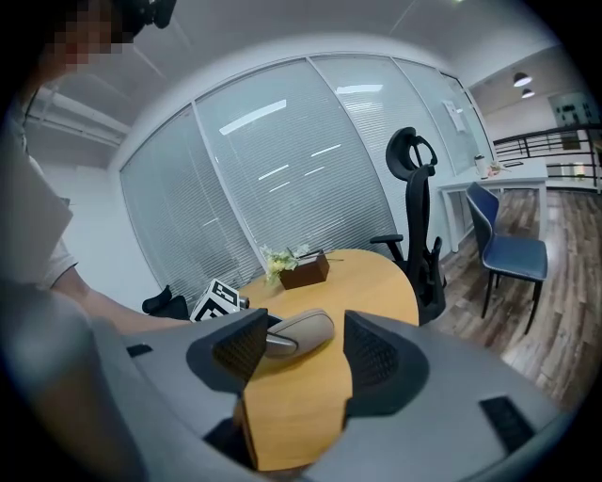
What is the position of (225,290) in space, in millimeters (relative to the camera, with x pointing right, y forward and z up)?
(-147, 237, -90)

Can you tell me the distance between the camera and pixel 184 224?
3.079ft

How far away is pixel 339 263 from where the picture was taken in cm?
66.0

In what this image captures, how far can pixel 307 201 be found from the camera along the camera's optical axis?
98.6 centimetres

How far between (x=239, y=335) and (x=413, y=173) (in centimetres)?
46.3

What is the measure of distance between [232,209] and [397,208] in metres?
1.29

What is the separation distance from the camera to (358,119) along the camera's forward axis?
2.932ft

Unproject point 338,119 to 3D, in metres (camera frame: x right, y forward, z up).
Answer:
(0.267, 0.888, 0.961)

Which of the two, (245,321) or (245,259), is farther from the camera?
(245,259)

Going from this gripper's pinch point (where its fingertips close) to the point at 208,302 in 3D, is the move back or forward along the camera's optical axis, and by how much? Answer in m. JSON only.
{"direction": "forward", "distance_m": 0.080}

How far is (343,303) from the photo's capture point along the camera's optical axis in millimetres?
385

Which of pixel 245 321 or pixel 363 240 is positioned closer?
pixel 245 321

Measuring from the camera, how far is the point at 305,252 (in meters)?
0.77

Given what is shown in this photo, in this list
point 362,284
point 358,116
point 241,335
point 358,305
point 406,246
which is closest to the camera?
point 241,335

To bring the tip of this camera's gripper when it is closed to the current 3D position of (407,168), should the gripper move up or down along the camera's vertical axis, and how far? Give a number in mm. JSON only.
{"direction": "up", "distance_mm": 309}

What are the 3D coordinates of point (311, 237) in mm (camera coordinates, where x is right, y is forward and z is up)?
(57, 1031, 31)

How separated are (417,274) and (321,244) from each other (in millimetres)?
686

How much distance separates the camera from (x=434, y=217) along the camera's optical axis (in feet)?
3.57

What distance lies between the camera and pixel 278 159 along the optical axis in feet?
3.02

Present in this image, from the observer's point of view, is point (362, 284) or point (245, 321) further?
point (362, 284)

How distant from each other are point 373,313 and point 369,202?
36.27 inches

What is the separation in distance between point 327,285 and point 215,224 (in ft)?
3.03

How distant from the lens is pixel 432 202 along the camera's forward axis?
3.482ft

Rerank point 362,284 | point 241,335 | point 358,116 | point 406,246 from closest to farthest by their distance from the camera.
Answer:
point 241,335 < point 362,284 < point 358,116 < point 406,246

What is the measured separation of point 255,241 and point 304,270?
57.6 centimetres

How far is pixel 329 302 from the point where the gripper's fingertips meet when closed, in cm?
35.1

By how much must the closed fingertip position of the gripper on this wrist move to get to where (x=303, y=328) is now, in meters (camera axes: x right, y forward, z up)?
(0.006, 0.137, -0.109)
